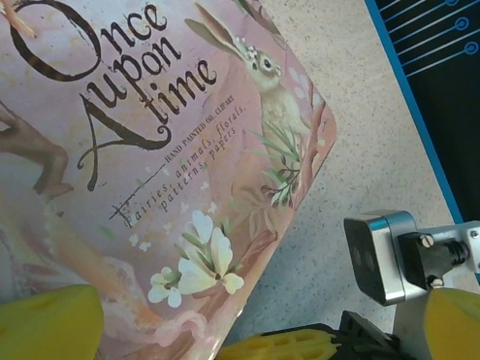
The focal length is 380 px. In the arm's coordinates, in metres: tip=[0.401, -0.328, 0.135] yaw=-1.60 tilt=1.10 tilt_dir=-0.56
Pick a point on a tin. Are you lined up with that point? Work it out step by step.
Tin: at (120, 130)
Spot straight below the gripper: (167, 311)
Gap right in the picture ≈ -0.026 m
Gap up in the picture ≈ 0.055 m
Picture right, in the arm's axes = (cos(yaw), sin(yaw)) = (cos(-1.60), sin(-1.60)) = (-0.029, -1.000)
Picture up, in the arm's axes = (-sin(yaw), cos(yaw)) = (1.000, -0.029)
Move = gap right · picture right + gap up · picture up = -0.026 · (-0.029, -1.000) + 0.055 · (1.000, -0.029) = (0.056, 0.024) m
New position = tip + move = (0.401, -0.328) + (0.056, 0.024) = (0.457, -0.304) m
Length of the move = √(0.056² + 0.024²) = 0.061 m
Lined up (within 0.02 m)? 0.061 ≥ 0.02, so no
